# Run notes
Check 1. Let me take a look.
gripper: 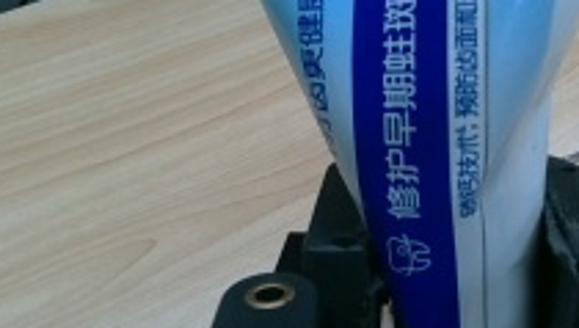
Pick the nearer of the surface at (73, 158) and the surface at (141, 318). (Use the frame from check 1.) the surface at (141, 318)
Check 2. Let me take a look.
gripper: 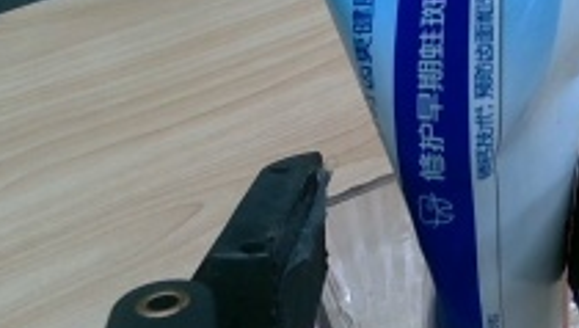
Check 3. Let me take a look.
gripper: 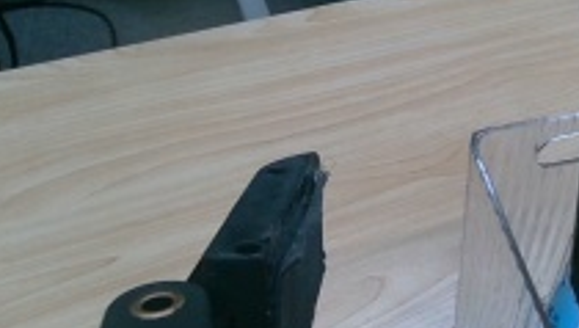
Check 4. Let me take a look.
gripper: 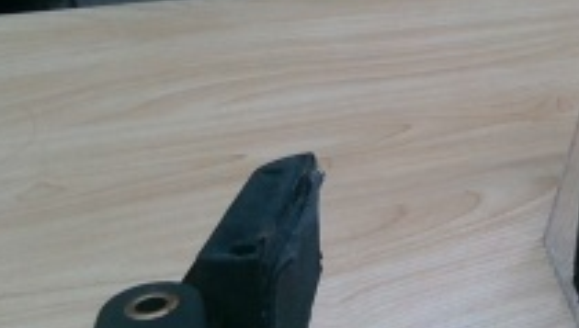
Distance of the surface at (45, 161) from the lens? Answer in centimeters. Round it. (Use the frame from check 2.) 30 centimetres
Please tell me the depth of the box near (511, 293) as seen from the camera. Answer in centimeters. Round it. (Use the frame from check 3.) 16 centimetres
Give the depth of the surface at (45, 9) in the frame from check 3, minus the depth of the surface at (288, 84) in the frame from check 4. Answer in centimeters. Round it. 128 centimetres
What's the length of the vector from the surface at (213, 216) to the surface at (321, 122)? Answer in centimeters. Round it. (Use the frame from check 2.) 7 centimetres
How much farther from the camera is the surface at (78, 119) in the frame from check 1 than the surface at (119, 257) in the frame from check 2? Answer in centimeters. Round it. 4 centimetres
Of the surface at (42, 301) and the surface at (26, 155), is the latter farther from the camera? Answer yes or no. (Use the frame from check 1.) yes
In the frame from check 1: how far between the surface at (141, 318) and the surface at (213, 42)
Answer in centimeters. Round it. 15 centimetres
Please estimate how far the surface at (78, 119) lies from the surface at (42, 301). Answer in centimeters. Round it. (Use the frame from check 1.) 9 centimetres
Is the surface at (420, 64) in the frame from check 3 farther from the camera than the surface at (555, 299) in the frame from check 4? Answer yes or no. yes
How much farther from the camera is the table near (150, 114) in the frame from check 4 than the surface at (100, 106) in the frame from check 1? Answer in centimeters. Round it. 6 centimetres
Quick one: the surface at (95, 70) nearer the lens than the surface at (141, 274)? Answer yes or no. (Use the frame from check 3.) no
